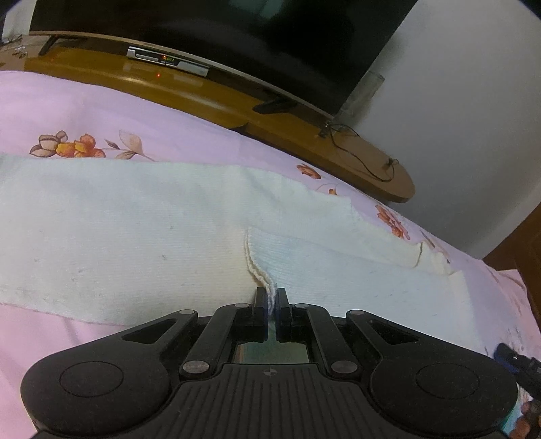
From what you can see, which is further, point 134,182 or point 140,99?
point 140,99

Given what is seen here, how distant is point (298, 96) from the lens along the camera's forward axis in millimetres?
653

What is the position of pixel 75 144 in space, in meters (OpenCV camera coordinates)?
(-0.161, -0.072, 0.152)

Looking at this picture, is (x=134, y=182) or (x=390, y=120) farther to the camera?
(x=390, y=120)

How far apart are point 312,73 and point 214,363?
28.75 inches

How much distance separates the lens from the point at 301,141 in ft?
1.965

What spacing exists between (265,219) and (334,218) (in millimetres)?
87

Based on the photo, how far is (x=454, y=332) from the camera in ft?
0.760

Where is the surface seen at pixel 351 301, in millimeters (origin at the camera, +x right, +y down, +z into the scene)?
(62, 54, 185)

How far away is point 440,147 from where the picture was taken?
3.181ft

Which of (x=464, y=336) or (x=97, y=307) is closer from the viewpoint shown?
(x=97, y=307)

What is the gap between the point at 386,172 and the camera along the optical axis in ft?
2.653

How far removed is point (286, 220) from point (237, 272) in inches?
2.98

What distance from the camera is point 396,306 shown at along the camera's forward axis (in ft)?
0.679

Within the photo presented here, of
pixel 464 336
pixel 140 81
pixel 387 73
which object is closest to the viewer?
pixel 464 336

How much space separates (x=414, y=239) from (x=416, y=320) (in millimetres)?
165

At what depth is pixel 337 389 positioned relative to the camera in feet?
0.169

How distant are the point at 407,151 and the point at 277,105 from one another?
0.699 meters

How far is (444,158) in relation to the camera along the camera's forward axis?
1006 millimetres

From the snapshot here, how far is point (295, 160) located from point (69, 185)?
0.829 ft

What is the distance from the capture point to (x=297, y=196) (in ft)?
0.812

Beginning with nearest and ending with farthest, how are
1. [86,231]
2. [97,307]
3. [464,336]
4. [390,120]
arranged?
[97,307]
[86,231]
[464,336]
[390,120]

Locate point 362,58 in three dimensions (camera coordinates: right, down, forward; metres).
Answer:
(0.253, -0.485, 0.551)
